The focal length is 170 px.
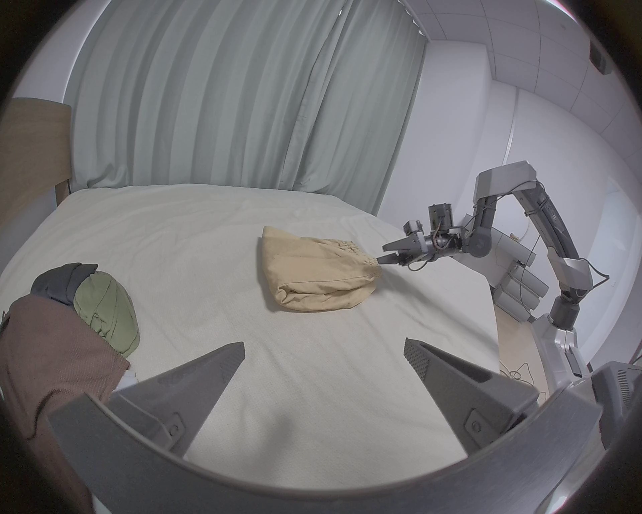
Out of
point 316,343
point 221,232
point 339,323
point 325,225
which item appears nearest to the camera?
point 316,343

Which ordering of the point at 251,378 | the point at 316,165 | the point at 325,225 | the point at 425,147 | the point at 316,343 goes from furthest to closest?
1. the point at 425,147
2. the point at 316,165
3. the point at 325,225
4. the point at 316,343
5. the point at 251,378

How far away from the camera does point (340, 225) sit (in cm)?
79.7

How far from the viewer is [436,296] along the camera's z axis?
17.65 inches

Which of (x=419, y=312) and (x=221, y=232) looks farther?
(x=221, y=232)

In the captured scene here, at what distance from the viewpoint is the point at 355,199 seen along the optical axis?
1.876m

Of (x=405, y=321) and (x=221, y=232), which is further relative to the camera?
(x=221, y=232)

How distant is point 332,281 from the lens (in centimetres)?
31.8

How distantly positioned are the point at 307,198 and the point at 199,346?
3.659ft

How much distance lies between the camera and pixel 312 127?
1.145m

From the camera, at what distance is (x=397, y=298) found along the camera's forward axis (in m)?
0.394

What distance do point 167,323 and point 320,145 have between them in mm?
1459

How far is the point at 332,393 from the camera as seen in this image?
18.1cm

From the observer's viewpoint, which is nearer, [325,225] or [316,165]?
[325,225]

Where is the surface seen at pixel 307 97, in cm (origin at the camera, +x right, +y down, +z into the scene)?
(-9.5, -111.5, 93.6)

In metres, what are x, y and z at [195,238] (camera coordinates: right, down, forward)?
(-0.312, -0.049, 0.374)

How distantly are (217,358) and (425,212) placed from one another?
7.704ft

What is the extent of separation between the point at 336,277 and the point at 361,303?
80 mm

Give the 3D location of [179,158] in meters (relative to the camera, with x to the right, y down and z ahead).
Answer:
(-0.796, -0.561, 0.722)

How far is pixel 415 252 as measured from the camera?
0.339 meters

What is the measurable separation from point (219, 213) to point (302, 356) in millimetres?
557

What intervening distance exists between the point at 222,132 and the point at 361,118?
119.7 centimetres

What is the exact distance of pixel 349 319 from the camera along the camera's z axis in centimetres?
30.3
